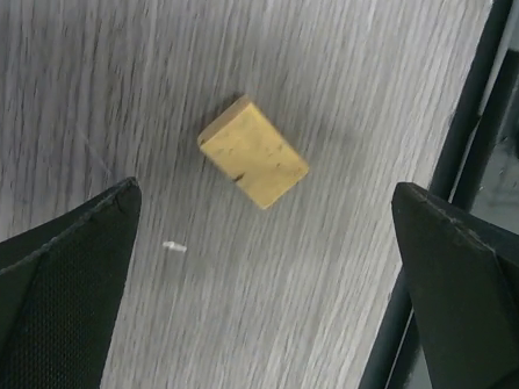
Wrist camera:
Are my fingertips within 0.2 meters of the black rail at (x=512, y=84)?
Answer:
Yes
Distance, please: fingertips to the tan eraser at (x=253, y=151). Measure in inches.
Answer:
0.5 inches
